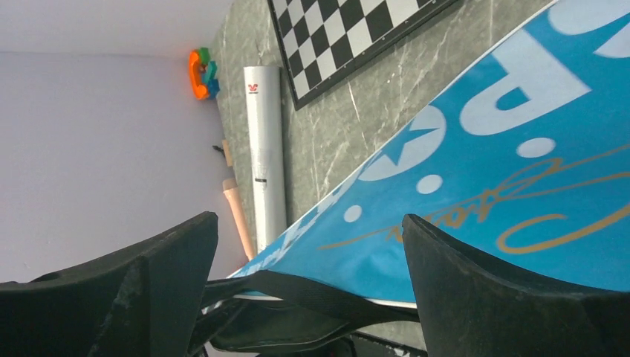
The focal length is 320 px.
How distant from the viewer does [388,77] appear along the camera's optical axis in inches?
16.14

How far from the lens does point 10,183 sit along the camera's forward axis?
652 mm

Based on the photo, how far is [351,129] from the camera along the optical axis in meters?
0.48

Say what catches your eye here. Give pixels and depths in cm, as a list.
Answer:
- white tube (266, 149): 60.2 cm

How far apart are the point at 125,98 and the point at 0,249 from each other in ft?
1.34

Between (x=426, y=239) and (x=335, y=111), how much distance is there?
40.9 cm

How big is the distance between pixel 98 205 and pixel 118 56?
0.38m

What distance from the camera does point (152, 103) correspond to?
2.748 ft

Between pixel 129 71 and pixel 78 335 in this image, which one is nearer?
pixel 78 335

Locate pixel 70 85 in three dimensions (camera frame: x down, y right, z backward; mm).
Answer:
(-214, -583, -744)

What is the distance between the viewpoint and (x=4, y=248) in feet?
2.07

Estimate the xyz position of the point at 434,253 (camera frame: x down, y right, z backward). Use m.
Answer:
(0.025, 0.037, -0.104)

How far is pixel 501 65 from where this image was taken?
0.28 meters

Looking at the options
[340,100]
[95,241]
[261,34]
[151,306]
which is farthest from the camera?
[95,241]

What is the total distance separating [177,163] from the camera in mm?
844

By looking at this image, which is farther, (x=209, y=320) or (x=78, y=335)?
(x=209, y=320)

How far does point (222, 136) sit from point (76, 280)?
89.8 cm

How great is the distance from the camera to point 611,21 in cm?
22.8
